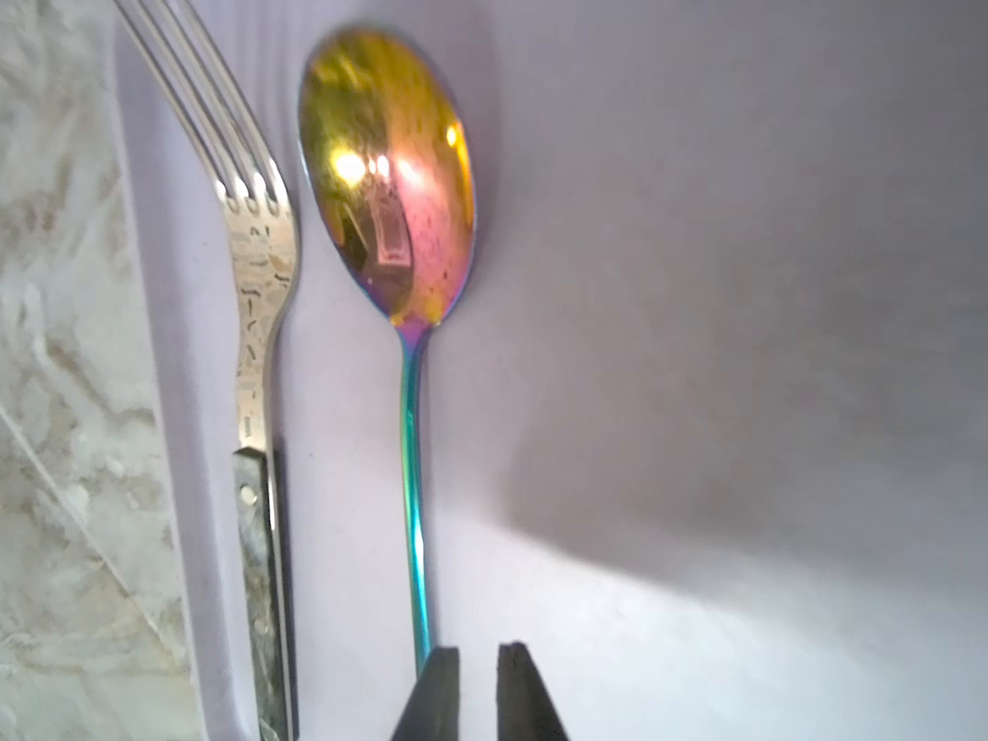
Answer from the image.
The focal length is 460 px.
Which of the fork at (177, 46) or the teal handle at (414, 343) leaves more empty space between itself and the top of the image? The teal handle.
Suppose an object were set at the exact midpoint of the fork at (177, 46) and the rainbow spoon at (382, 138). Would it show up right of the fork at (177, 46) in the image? Yes.
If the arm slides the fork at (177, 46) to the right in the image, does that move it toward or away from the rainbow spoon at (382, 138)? Toward.
